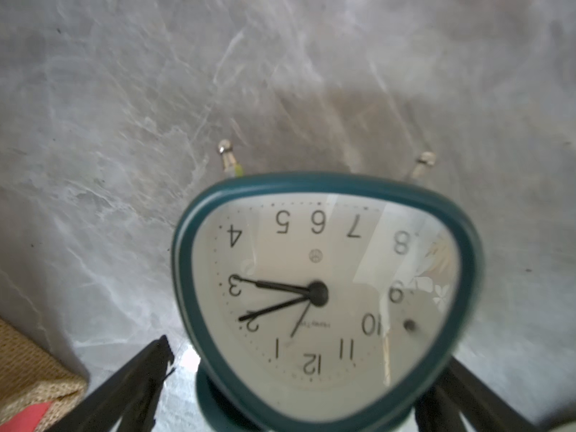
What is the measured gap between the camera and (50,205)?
12.3 cm

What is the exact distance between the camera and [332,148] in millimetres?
121

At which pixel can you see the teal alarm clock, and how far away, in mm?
(318, 292), 79 mm

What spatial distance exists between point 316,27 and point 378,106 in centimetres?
4.7

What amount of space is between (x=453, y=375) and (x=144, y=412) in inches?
3.99

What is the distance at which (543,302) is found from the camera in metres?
0.124

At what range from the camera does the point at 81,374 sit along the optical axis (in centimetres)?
12.7

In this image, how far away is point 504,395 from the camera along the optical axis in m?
0.126

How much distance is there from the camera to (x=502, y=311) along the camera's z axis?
0.124 meters

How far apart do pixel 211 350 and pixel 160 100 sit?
0.365 feet

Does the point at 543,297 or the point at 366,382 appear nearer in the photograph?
the point at 366,382

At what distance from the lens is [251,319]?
3.07 inches

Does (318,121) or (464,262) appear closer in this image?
(464,262)

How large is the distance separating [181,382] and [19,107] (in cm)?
15.6

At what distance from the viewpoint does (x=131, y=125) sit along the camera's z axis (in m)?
0.121

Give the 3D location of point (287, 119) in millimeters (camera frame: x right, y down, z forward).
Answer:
(0, -45, 120)

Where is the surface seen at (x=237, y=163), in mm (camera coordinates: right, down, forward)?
(-25, -24, 120)
